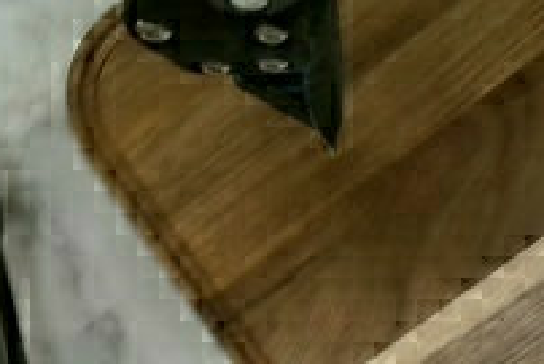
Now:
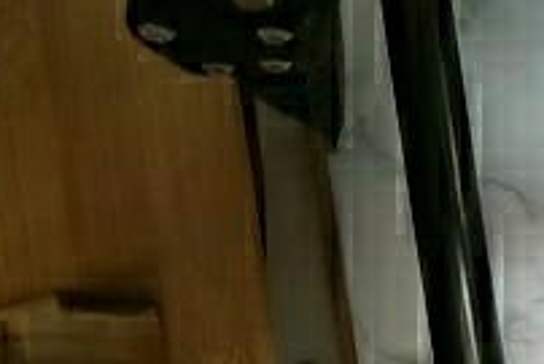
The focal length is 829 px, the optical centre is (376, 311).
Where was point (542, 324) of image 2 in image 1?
out of view
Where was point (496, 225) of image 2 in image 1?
out of view
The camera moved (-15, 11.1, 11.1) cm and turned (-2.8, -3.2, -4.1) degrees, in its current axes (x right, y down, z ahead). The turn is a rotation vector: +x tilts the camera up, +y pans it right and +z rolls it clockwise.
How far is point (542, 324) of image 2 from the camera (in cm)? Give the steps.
Match in image 1: out of view, so can't triangulate
Depth: about 32.6 cm
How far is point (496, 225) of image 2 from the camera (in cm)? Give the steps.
Match in image 1: out of view, so can't triangulate
Depth: about 32.9 cm
